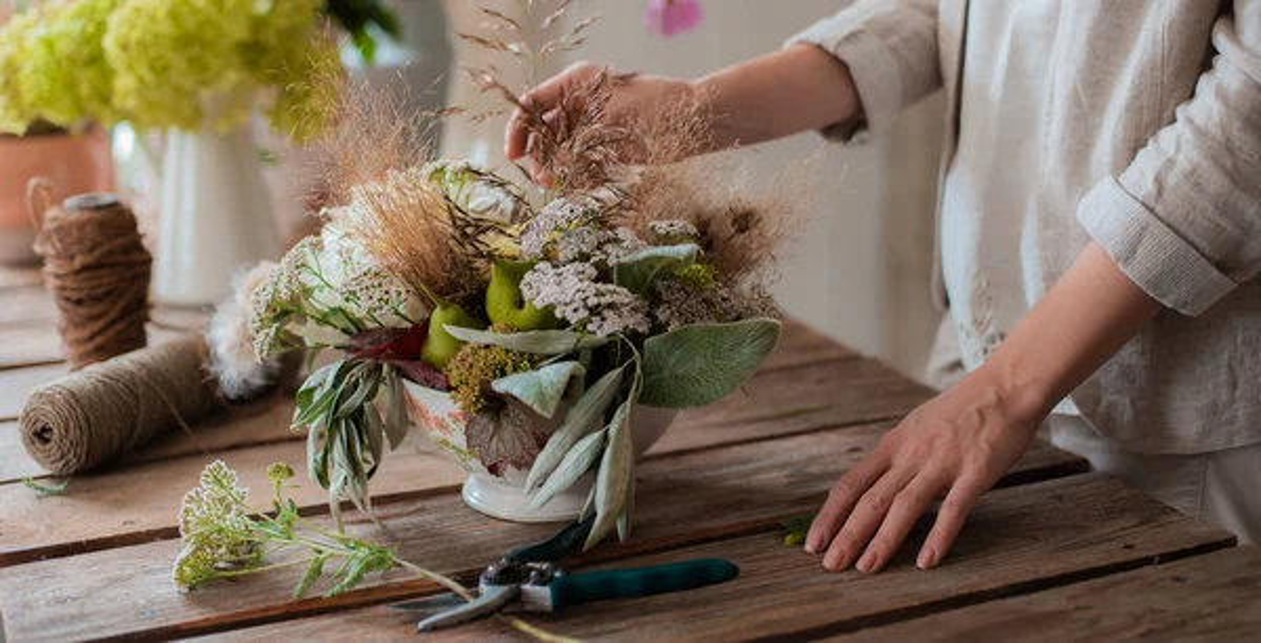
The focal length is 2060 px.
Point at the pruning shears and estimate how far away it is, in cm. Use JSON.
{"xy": [560, 585], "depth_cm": 124.6}
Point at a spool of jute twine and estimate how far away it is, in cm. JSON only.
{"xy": [118, 406], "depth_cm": 150.7}
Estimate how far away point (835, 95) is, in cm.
168.2
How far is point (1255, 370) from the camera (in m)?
1.472
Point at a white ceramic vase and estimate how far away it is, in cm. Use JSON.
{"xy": [513, 480], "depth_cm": 137.3}
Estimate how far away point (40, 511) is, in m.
1.426
